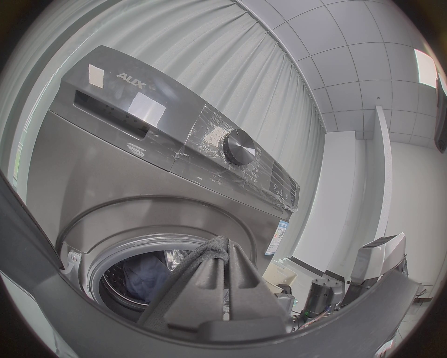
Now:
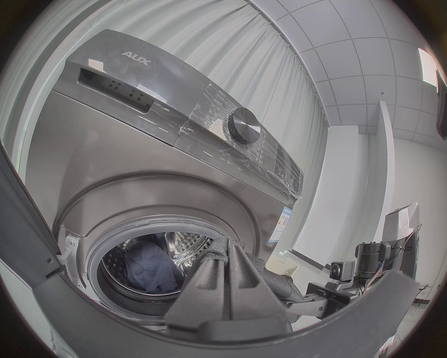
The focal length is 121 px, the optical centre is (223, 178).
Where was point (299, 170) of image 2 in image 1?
[294, 183]
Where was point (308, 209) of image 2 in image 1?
[307, 215]
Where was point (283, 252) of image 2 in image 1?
[283, 260]
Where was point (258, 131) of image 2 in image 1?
[253, 152]
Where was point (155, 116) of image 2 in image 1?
[151, 142]
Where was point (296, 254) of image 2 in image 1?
[295, 261]
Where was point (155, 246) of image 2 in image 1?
[153, 257]
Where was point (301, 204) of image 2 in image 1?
[300, 211]
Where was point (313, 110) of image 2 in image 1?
[310, 117]
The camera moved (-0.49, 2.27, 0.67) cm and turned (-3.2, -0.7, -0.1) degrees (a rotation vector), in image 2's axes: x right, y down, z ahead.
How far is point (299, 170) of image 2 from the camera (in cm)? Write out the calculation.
Same point in image 1: (294, 183)
Lens distortion: too large to triangulate
Depth by eye ~ 32.8 cm
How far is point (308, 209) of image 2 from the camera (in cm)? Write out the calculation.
Same point in image 1: (307, 215)
Lens distortion: too large to triangulate
Depth by eye ~ 200.4 cm
